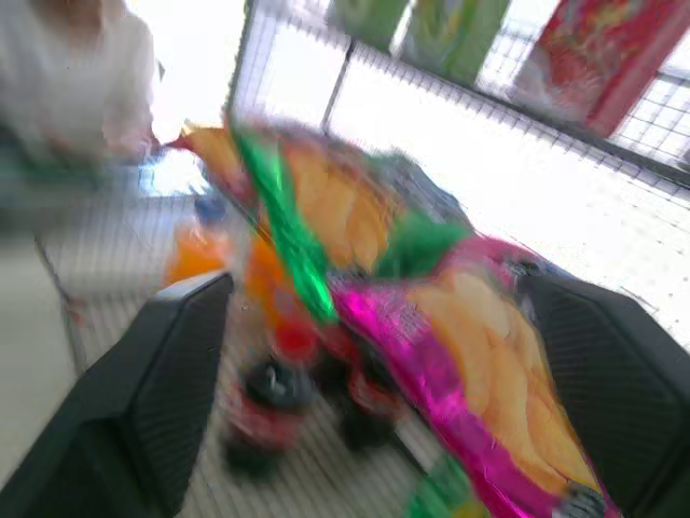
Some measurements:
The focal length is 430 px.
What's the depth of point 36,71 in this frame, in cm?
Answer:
88.5 centimetres
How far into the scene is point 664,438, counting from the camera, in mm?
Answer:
61 millimetres
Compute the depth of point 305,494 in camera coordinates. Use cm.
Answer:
35.9 centimetres
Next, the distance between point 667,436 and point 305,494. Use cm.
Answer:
35.5 centimetres
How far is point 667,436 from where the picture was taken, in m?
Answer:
0.061 metres
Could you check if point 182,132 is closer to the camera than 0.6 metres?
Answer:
yes
